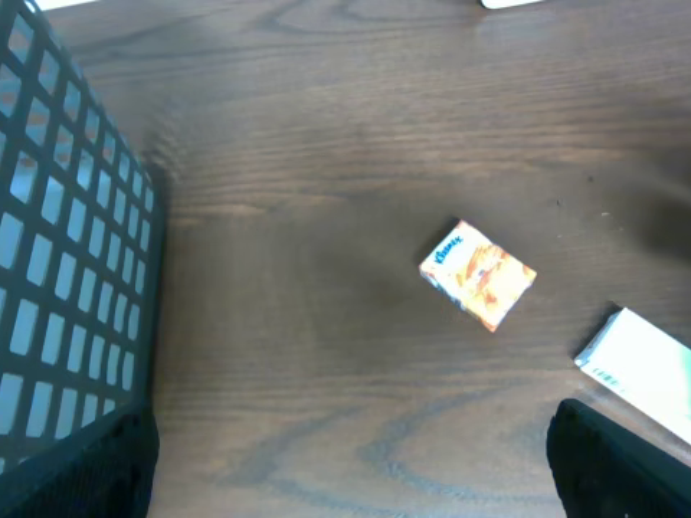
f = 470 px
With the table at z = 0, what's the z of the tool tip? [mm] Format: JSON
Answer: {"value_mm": 274}
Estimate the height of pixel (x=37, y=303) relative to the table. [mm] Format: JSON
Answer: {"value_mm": 166}
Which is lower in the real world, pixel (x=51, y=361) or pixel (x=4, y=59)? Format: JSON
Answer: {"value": "pixel (x=51, y=361)"}
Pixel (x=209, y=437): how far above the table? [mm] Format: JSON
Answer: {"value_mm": 0}
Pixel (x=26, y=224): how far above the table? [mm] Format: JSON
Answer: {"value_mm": 185}
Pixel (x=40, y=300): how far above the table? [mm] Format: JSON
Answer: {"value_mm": 164}
